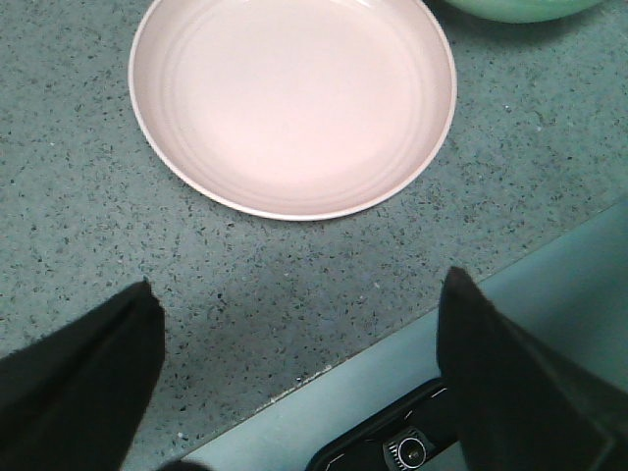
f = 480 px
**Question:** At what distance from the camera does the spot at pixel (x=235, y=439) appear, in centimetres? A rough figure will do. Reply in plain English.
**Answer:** I'd estimate 25 centimetres.

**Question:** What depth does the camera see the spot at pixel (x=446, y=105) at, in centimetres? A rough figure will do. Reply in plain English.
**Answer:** Roughly 30 centimetres from the viewpoint.

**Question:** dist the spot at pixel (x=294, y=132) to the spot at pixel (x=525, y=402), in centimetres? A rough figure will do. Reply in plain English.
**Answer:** Roughly 24 centimetres.

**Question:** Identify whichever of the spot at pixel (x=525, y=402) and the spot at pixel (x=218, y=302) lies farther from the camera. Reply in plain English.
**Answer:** The spot at pixel (x=218, y=302) is deeper.

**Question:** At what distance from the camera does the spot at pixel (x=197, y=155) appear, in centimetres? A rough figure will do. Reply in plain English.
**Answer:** The spot at pixel (x=197, y=155) sits about 29 centimetres away.

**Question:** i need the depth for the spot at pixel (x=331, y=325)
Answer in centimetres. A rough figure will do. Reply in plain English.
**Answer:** Estimated at 27 centimetres.

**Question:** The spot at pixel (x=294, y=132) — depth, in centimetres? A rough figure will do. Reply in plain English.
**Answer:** I'd say 31 centimetres.

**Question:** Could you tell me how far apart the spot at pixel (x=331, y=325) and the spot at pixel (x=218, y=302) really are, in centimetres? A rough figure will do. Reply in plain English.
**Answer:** The distance is about 6 centimetres.

